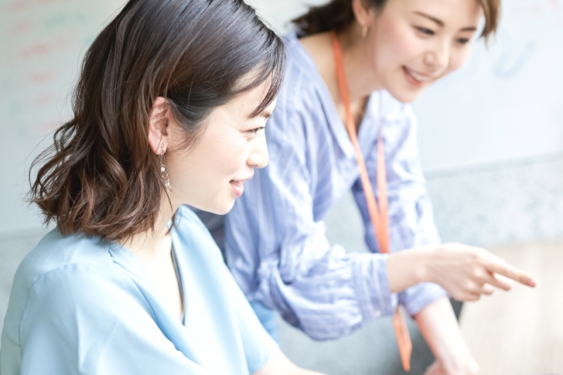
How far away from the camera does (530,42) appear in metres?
1.95

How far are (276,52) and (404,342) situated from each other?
74 cm

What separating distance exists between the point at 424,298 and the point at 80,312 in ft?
2.50

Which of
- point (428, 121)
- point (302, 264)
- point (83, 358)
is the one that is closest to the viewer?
point (83, 358)

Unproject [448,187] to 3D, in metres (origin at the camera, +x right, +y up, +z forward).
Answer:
(0.50, 0.00, 2.09)

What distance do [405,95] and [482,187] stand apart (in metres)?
0.88

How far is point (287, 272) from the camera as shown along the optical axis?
1.16 meters

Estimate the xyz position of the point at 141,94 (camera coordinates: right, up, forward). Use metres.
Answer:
(-0.15, 0.10, 0.76)

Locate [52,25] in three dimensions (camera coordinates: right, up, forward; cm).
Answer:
(-71, 51, 226)

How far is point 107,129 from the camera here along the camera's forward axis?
30.8 inches

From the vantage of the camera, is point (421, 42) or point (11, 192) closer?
point (421, 42)

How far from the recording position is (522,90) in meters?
1.98

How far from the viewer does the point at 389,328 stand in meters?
2.25

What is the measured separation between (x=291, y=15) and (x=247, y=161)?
136cm

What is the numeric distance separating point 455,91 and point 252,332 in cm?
125

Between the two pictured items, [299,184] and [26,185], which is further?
[26,185]

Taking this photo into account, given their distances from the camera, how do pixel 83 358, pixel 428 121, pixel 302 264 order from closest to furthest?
1. pixel 83 358
2. pixel 302 264
3. pixel 428 121

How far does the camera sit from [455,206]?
2.09 metres

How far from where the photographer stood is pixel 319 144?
1.29 metres

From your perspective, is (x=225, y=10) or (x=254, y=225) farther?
(x=254, y=225)

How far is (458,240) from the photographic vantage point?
6.98ft

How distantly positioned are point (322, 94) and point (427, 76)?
191mm

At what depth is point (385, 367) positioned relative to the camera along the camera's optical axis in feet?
7.36
